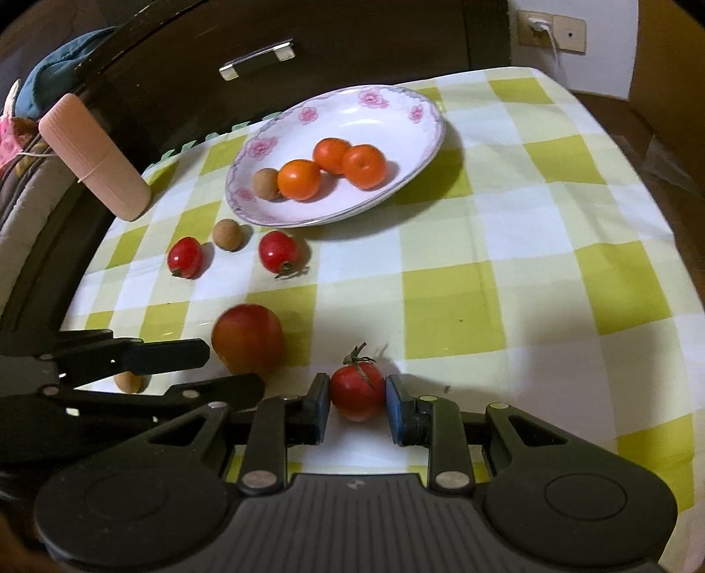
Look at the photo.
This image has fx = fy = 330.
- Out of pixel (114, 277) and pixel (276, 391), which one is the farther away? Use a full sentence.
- For pixel (114, 277) versus pixel (276, 391), the deeper object is pixel (114, 277).
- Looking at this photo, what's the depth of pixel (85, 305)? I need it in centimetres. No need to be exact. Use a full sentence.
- Looking through the camera, pixel (85, 305) is about 29 centimeters away.
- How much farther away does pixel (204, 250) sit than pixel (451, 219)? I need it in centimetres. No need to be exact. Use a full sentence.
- The depth gap between pixel (451, 219) and the farther pixel (204, 250) is 6 centimeters.
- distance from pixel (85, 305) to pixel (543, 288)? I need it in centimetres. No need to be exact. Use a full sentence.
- In the real scene, pixel (85, 305) and pixel (543, 288) are separated by 44 centimeters, point to point.
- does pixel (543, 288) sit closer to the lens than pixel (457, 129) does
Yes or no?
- Yes
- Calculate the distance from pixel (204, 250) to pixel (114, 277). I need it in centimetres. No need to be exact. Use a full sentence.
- In the real scene, pixel (204, 250) and pixel (114, 277) are separated by 14 centimeters, point to point.
